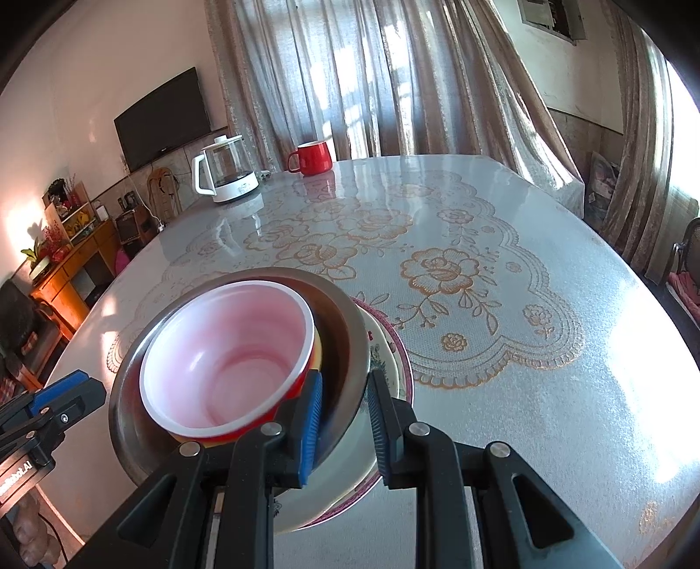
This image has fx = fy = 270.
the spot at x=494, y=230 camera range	330 millimetres
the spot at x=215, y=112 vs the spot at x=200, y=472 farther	The spot at x=215, y=112
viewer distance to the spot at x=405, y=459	68 millimetres
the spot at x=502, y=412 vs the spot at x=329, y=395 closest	The spot at x=329, y=395
